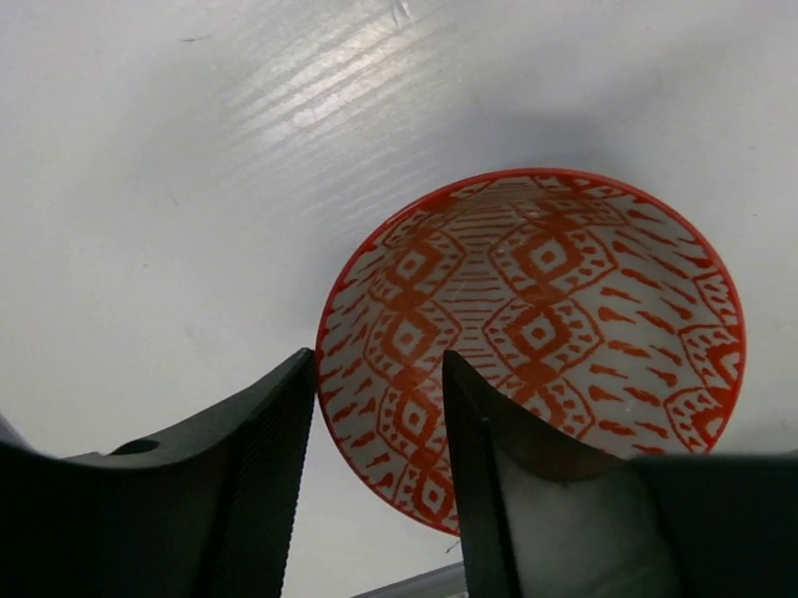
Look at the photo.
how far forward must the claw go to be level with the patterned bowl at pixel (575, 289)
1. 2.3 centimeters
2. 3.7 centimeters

1. 2.3 centimeters

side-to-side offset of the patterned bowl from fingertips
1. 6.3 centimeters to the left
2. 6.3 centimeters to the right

2. 6.3 centimeters to the right

